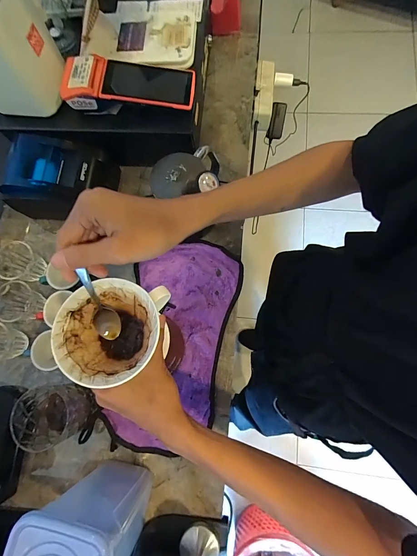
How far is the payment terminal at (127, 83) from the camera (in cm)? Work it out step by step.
Edge pixels: (62, 78), (193, 99)
Physical size: about 23.0 cm
Size in the image = sqrt((193 - 62)^2 + (99 - 78)^2) = 133 px
Focal length: about 290 px
Depth = focal length * physical size / size in the image = 290 * 23.0 / 133 = 50.2 cm
